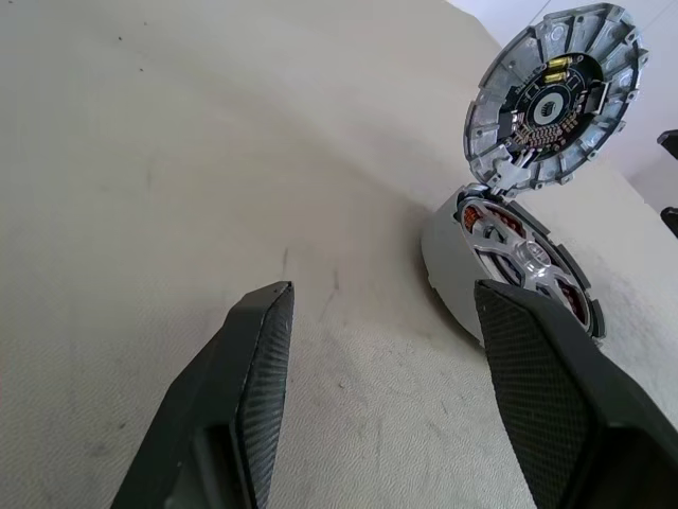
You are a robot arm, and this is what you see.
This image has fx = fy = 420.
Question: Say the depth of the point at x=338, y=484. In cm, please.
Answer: 10.8 cm

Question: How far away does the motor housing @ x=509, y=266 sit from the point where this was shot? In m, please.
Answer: 0.179 m

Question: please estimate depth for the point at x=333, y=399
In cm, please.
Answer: 12.2 cm

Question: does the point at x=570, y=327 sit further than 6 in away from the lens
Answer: No

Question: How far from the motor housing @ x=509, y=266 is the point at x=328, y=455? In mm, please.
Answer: 113 mm

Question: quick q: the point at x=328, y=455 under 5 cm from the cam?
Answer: No

